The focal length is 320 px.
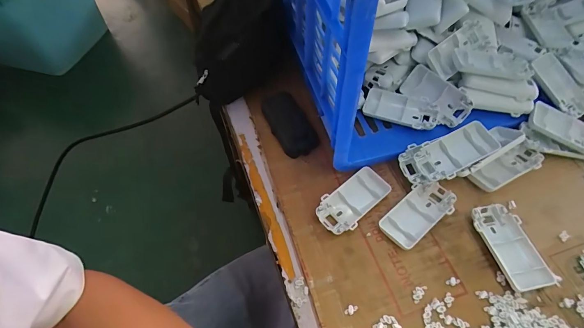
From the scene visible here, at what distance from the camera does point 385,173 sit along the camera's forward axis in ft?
1.394

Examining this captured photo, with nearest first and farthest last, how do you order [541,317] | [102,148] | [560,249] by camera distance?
[541,317] < [560,249] < [102,148]

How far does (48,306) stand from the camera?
0.279m

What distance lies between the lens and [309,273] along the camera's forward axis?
357 millimetres

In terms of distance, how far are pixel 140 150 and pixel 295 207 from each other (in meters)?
0.976

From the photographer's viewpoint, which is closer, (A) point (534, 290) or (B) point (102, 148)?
(A) point (534, 290)

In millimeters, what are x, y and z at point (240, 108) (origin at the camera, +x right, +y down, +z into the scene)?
(-81, -88, 498)

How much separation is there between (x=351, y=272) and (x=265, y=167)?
18.0cm

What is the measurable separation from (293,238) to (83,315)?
22.3 centimetres

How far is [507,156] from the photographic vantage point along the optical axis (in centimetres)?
42.3

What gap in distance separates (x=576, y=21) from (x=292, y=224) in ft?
1.697

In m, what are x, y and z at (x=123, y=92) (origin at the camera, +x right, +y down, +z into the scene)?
(-0.809, -0.344, 1.527)

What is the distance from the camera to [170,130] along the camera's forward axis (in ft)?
3.827

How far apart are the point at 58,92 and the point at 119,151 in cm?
62.3

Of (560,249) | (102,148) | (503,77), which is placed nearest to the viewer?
(560,249)

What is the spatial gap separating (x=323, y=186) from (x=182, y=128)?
86.7cm

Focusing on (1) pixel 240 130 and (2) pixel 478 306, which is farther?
(1) pixel 240 130

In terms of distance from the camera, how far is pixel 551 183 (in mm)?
406

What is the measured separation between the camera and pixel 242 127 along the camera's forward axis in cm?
48.1

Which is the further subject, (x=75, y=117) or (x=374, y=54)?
(x=75, y=117)

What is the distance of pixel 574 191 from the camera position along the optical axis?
0.397 meters

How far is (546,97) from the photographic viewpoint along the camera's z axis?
0.414 m

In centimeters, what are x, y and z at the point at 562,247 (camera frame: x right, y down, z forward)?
(30.1, 9.3, 35.4)
